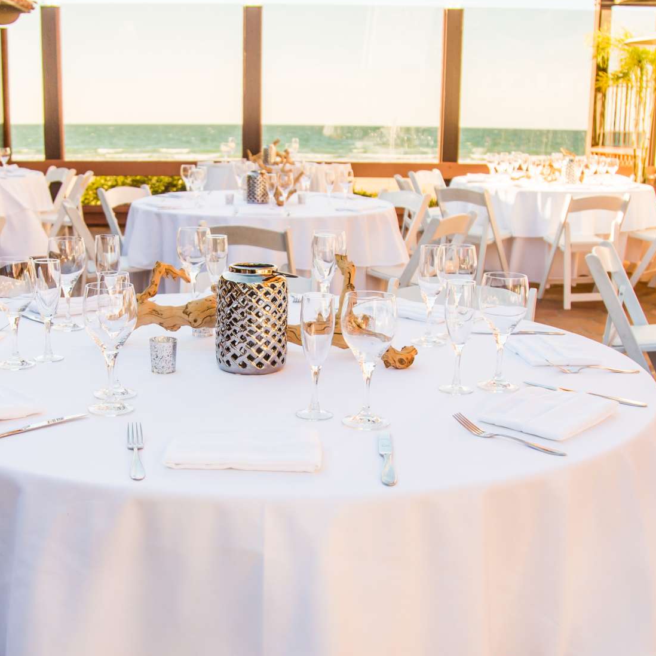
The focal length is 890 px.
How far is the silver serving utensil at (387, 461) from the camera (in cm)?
147.5
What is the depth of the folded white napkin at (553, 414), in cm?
166.8
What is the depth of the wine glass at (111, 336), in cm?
175.0
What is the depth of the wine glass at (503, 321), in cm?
193.1
